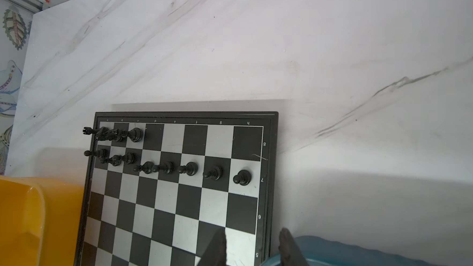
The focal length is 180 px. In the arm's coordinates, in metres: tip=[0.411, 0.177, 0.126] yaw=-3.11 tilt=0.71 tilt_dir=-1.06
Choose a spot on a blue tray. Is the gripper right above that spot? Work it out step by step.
Blue tray: at (417, 262)
Going straight down, the gripper lands at: (286, 199)
Error right in the picture ~ 0.107 m
Error up in the picture ~ -0.038 m
Picture right, in the arm's axes = (cos(yaw), sin(yaw)) = (cos(-3.11), sin(-3.11)) = (-1.000, -0.032)
Picture up, in the arm's axes = (-sin(yaw), cos(yaw)) = (0.032, -1.000)
Move = error right * picture right + error up * picture up = 0.107 * (-1.000, -0.032) + (-0.038) * (0.032, -1.000) = (-0.108, 0.035) m
Target = tip + move = (0.411, 0.177) + (-0.108, 0.035) = (0.303, 0.212) m
Distance to move = sqrt((-0.108)**2 + 0.035**2) = 0.114 m
Lined up (within 0.02 m)? 0.114 >= 0.02, so no
